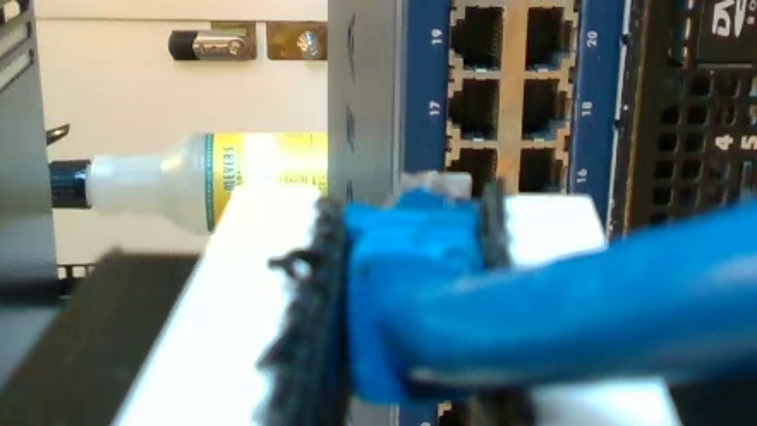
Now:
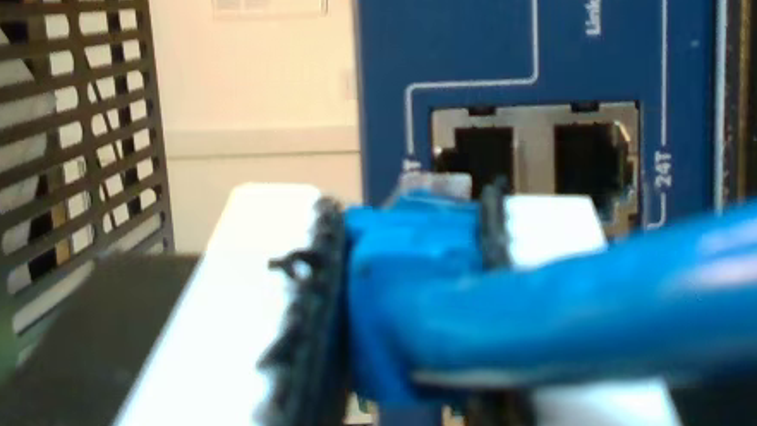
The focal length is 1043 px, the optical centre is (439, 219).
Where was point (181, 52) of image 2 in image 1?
out of view
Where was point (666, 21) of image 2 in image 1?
out of view
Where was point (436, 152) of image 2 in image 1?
out of view
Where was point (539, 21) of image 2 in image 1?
out of view
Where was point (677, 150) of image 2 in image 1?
out of view
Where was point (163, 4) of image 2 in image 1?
out of view
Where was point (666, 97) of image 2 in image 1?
out of view
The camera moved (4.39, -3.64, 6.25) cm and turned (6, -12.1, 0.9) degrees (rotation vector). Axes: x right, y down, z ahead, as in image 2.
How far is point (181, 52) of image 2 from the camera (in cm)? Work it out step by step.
Match in image 1: out of view, so can't triangulate
Estimated depth ≈ 227.0 cm
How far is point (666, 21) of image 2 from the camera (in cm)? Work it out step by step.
Match in image 1: out of view, so can't triangulate
Estimated depth ≈ 12.6 cm
